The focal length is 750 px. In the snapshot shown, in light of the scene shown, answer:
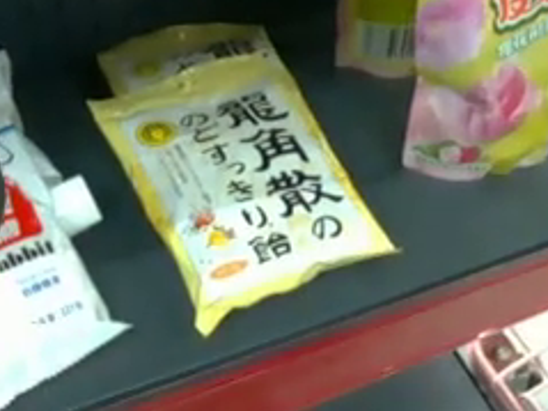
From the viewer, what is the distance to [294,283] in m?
0.438

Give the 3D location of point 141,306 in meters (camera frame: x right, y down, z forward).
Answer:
(-0.078, 0.058, 0.430)

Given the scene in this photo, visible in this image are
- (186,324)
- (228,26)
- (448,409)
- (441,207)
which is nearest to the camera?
(186,324)

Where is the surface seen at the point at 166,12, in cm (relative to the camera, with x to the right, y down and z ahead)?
(-8.5, -14.7, 58.0)

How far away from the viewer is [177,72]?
1.787 ft

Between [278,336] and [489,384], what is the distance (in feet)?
1.615

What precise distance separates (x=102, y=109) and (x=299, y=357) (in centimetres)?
21.5

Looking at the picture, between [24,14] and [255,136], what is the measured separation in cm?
19.2

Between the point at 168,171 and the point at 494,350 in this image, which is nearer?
the point at 168,171

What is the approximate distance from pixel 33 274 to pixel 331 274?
0.562ft

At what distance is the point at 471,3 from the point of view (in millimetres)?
430

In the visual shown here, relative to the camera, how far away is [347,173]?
1.697 ft

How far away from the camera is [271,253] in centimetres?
44.1

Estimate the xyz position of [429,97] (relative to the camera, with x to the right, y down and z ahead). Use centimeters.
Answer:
(9.6, -6.7, 48.2)

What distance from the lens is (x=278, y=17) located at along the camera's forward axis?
626 millimetres

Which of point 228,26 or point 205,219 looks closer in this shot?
point 205,219

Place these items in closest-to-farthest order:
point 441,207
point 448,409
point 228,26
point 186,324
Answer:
1. point 186,324
2. point 441,207
3. point 228,26
4. point 448,409

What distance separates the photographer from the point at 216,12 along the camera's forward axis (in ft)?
1.968

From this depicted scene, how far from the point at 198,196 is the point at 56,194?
85 millimetres

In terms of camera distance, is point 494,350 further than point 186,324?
Yes

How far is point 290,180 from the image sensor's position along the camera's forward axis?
0.477 m

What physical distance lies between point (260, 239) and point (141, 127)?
0.385 ft

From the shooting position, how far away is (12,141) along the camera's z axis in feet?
1.479
